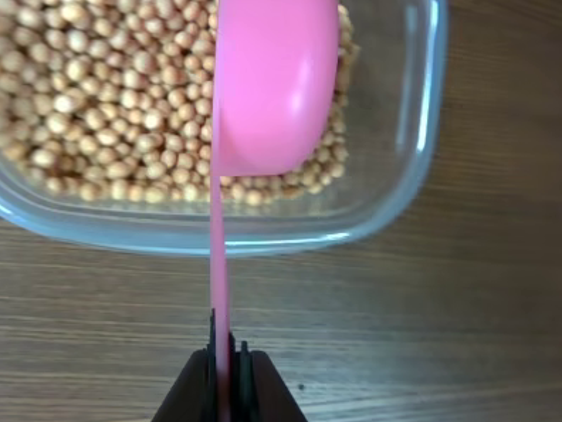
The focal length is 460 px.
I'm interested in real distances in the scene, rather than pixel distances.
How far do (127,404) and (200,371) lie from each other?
160 millimetres

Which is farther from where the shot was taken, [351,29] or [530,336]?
[530,336]

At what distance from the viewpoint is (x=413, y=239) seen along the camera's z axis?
0.267m

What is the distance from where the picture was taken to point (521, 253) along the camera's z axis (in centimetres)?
30.1

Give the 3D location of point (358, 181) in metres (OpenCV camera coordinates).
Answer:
(0.030, -0.012, 0.185)

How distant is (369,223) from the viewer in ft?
0.553

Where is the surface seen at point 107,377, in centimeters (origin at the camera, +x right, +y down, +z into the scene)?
(-8.2, 7.8, 20.9)

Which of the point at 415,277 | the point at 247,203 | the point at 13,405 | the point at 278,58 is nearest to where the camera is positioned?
the point at 278,58

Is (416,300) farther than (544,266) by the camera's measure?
No

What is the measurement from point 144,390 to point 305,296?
0.093m

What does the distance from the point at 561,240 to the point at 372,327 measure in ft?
0.471

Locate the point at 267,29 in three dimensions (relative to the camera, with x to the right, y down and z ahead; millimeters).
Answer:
(-3, -43, 109)

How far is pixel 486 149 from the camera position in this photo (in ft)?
0.913

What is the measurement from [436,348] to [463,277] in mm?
45

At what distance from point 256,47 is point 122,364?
16.6cm

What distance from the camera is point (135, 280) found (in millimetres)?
208

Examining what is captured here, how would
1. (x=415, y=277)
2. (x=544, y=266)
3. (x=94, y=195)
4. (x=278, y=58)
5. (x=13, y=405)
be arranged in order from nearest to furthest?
(x=278, y=58) < (x=94, y=195) < (x=13, y=405) < (x=415, y=277) < (x=544, y=266)

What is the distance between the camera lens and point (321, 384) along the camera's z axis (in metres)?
0.256

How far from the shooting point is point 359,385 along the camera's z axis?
266mm

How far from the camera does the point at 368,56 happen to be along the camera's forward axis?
0.193 m

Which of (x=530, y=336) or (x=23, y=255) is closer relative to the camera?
(x=23, y=255)

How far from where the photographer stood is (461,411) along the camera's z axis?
0.984ft

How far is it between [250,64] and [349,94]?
9.8cm
